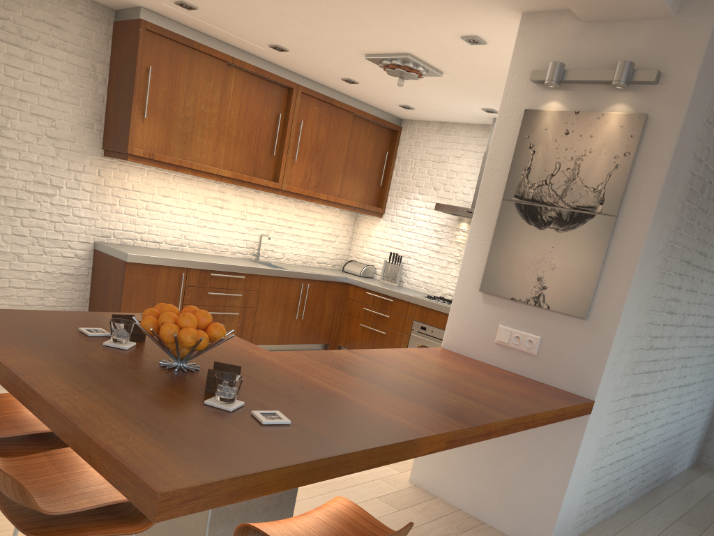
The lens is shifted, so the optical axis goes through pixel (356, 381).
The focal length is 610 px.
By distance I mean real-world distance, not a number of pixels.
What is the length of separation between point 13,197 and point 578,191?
4.33m

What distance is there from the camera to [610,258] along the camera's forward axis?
10.1 feet

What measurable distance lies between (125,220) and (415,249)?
128 inches

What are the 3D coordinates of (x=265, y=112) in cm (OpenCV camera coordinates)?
(-89, -261, 591)

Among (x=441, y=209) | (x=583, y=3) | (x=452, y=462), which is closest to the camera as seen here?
(x=583, y=3)

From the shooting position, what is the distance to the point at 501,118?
3.42m

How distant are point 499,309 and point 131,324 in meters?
2.06

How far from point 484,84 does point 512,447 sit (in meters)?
3.13

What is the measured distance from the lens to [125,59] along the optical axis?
4.94 meters

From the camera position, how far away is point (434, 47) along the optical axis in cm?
424

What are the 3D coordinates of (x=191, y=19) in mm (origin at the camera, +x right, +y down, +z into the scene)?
(-1318, -2875, 4839)

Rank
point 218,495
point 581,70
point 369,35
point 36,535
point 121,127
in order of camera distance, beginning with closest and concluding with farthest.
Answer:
point 218,495 → point 36,535 → point 581,70 → point 369,35 → point 121,127

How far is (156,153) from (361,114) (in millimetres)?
2517

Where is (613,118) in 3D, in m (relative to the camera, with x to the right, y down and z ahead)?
(1.27, -1.30, 3.00)

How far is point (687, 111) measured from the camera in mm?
2811

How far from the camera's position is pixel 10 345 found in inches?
82.2

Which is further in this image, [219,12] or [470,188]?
[470,188]

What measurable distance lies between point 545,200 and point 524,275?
40 centimetres

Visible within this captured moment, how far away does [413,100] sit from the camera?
6067 millimetres

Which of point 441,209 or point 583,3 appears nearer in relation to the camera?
point 583,3

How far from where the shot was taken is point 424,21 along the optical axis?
3773 millimetres

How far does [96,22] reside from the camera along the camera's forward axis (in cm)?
495
